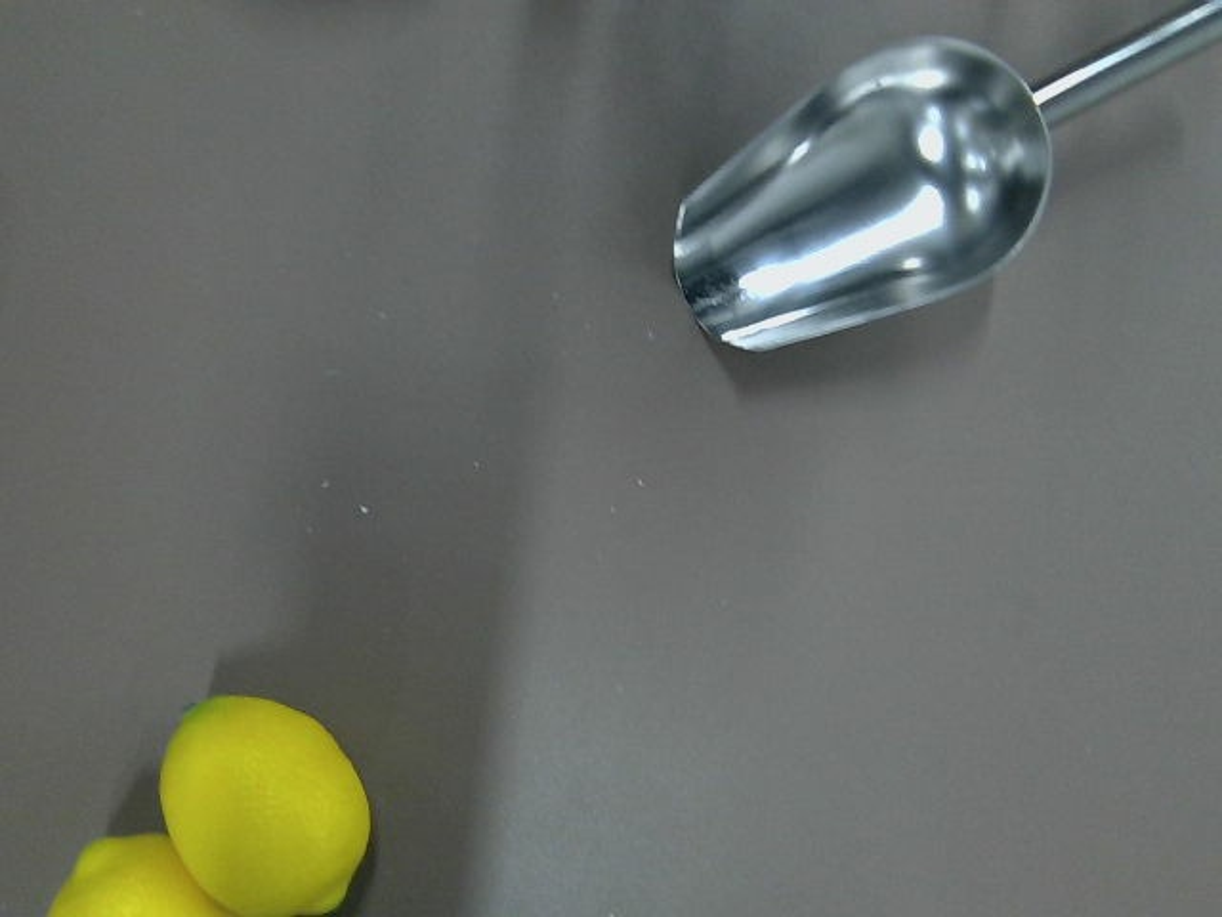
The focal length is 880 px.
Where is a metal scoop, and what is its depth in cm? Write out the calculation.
Pixel: (898, 186)
Opposite edges: (901, 45), (1007, 257)
Size in the image = sqrt((1007 - 901)^2 + (257 - 45)^2) = 237 px
Real size ≈ 9.2 cm
Distance = focal length * real size / size in the image = 880 * 9.2 / 237 = 34.2 cm
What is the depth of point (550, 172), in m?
0.377
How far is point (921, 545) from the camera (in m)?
0.370
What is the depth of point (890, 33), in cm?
37.9
